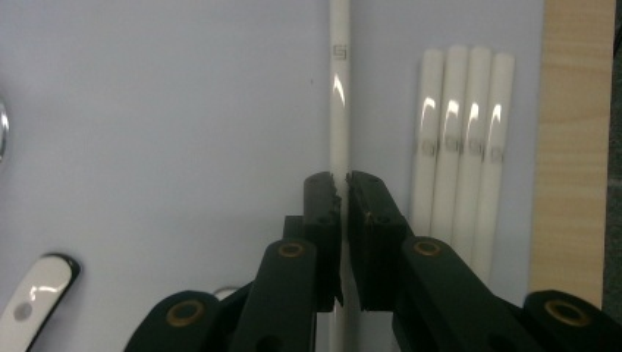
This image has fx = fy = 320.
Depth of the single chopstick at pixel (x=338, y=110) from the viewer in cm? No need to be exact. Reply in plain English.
About 12 centimetres.
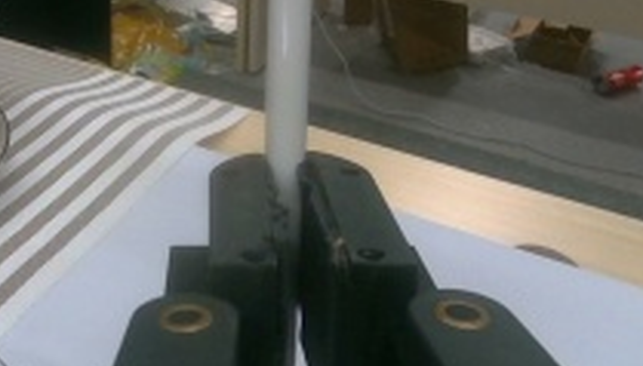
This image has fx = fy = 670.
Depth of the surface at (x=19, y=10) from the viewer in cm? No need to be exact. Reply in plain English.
About 132 centimetres.
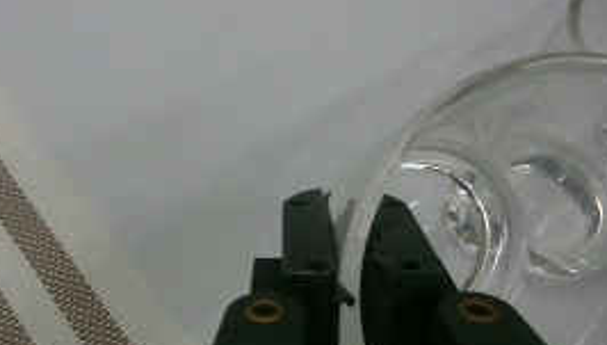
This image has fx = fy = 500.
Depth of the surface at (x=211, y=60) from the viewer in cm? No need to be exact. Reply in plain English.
About 22 centimetres.
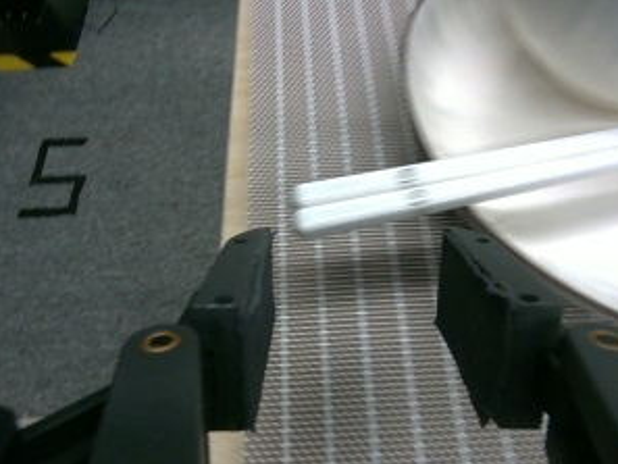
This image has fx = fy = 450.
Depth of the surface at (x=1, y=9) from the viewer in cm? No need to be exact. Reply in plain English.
About 116 centimetres.
